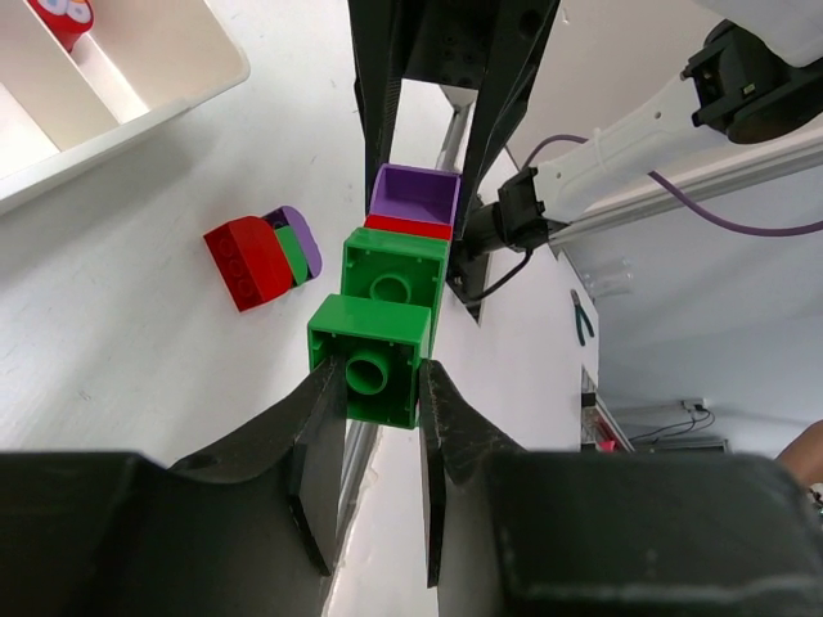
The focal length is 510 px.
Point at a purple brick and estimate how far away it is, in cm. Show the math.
Pixel: (409, 193)
Opposite edges: (374, 188), (457, 200)
Size in the image = sqrt((457 - 374)^2 + (200 - 188)^2) = 84 px
True size: about 3.3 cm
Distance = focal length * true size / size in the image = 510 * 3.3 / 84 = 20.0 cm
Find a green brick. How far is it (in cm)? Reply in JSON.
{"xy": [381, 337], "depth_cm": 13.4}
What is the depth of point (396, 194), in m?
0.20
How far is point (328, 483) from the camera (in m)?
0.12
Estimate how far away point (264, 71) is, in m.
0.47
